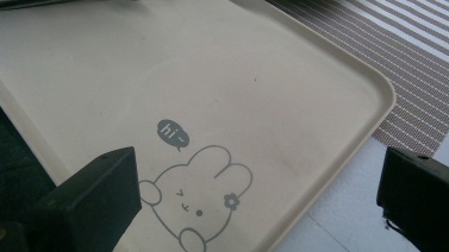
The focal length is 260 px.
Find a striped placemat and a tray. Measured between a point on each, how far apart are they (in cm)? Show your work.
Striped placemat: pixel (419, 38), depth ≈ 29.7 cm
Tray: pixel (200, 80), depth ≈ 23.9 cm
Difference in the image plane ≈ 25.4 cm
Depth difference = 29.7 - 23.9 = 5.8 cm
Total distance = sqrt(difference in the image plane^2 + depth difference^2) = sqrt(25.4^2 + 5.8^2) = 26.1 cm
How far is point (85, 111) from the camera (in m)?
0.213
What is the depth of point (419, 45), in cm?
29.1
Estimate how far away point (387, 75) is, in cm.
26.2
